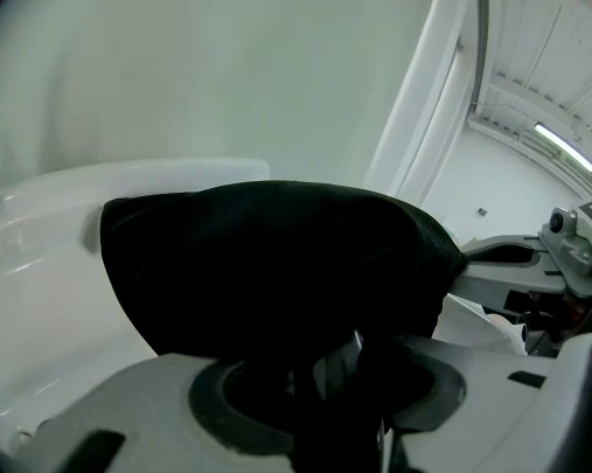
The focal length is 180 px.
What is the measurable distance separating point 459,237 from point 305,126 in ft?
12.834

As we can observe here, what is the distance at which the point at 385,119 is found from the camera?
0.756 metres

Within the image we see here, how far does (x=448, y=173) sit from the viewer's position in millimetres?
2566

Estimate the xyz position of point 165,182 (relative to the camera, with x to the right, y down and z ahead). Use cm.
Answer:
(-18.6, -7.5, 22.3)

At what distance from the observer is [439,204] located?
110.41 inches

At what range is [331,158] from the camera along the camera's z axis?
67.6 centimetres

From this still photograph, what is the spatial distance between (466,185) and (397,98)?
322.8 cm

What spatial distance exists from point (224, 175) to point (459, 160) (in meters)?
4.084

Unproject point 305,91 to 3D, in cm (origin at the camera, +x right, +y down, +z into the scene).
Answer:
(1.3, -42.5, 43.8)

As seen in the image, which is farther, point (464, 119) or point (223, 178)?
point (464, 119)

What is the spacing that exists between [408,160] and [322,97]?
694 millimetres

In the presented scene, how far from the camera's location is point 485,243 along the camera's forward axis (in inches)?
4.60

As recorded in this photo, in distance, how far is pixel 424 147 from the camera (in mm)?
1385

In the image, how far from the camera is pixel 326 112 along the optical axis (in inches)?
20.87

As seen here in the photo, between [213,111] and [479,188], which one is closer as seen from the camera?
[213,111]

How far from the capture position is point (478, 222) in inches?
93.85

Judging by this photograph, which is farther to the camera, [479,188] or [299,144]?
[479,188]

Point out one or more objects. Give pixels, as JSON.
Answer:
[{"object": "glossy black part there", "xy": [343, 381]}, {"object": "bag", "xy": [280, 258]}]
